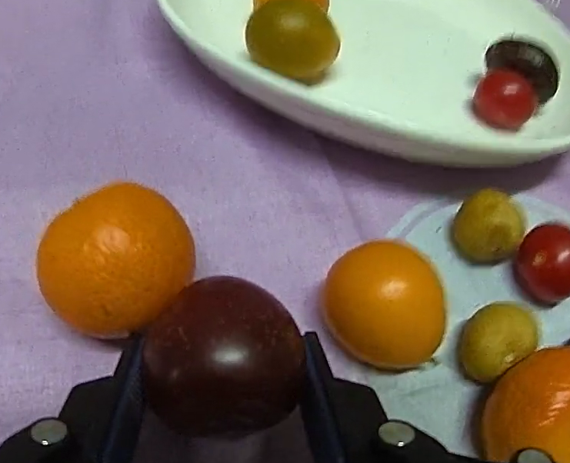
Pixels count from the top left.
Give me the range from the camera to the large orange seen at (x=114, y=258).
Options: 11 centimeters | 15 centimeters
11 centimeters
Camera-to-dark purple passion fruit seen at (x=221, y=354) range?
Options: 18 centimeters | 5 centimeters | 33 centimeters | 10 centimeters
10 centimeters
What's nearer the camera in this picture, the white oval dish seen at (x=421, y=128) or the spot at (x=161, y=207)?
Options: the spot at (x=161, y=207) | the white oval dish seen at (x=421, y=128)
the spot at (x=161, y=207)
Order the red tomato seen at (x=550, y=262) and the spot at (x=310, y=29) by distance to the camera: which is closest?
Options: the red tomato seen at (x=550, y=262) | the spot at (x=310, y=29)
the red tomato seen at (x=550, y=262)
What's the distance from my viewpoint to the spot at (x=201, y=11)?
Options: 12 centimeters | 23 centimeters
23 centimeters
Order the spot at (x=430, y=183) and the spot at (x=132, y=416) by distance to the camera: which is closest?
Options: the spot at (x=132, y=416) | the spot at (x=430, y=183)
the spot at (x=132, y=416)
